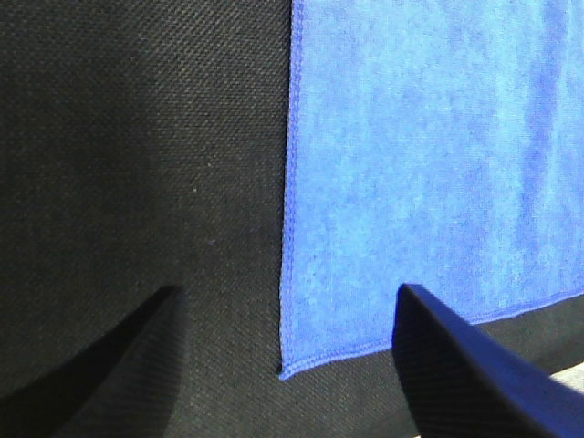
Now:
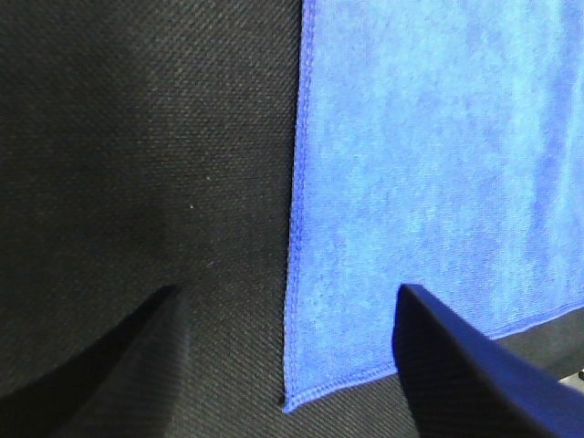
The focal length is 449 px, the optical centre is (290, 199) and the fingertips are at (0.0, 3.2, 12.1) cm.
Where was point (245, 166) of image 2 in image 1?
[243, 155]
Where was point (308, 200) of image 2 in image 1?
[301, 186]
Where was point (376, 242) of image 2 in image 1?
[365, 226]
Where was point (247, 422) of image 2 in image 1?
[247, 387]
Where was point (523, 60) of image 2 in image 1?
[505, 58]
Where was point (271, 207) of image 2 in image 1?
[266, 192]
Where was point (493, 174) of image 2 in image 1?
[478, 165]
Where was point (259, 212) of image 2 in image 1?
[256, 196]
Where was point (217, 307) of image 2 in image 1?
[219, 281]
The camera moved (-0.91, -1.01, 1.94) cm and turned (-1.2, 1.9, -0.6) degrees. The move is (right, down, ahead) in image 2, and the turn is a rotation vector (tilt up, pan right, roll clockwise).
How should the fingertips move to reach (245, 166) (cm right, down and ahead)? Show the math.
Match in image 1: (243, 155)
Lens distortion: small
With the camera's turn undone = (243, 155) rotated by (1.2, -1.9, 0.6) degrees = (228, 145)
Parallax in y = 145 - 166 = -21 px
Pixels from centre = 145 - 199 = -54 px
Depth = (focal length * move down - pixels from centre * move ahead) / parallax = (449 * (-1.01) - (-54) * 1.94) / (-21) = (-453.49 - (-104.76)) / (-21) = -348.73 / (-21) = 16.6 cm
Right of the camera = (x - centre x) * depth / focal length = (245 - 290) * 16.6 / 449 = -1.7 cm
Down from the camera = (y - centre y) * depth / focal length = (166 - 199) * 16.6 / 449 = -1.2 cm
From the fingertips = (right, down, depth) - fingertips = (-1.7, -1.2, 16.6) - (0.0, 3.2, 12.1) = (-1.7, -4.4, 4.5) cm
Between the fingers? no
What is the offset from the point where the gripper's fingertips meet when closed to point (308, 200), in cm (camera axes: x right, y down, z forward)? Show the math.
Match in image 1: (301, 186)
Lens distortion: small
With the camera's turn undone = (301, 186) rotated by (1.2, -1.9, 0.6) degrees = (286, 177)
Parallax in y = 177 - 200 = -23 px
Pixels from centre = 177 - 199 = -22 px
Depth = (focal length * move down - pixels from centre * move ahead) / parallax = (449 * (-1.01) - (-22) * 1.94) / (-23) = (-453.49 - (-42.68)) / (-23) = -410.81 / (-23) = 17.9 cm
Right of the camera = (x - centre x) * depth / focal length = (308 - 290) * 17.9 / 449 = 0.7 cm
Down from the camera = (y - centre y) * depth / focal length = (200 - 199) * 17.9 / 449 = 0.0 cm
From the fingertips = (right, down, depth) - fingertips = (0.7, 0.0, 17.9) - (0.0, 3.2, 12.1) = (0.7, -3.2, 5.8) cm
Between the fingers? no
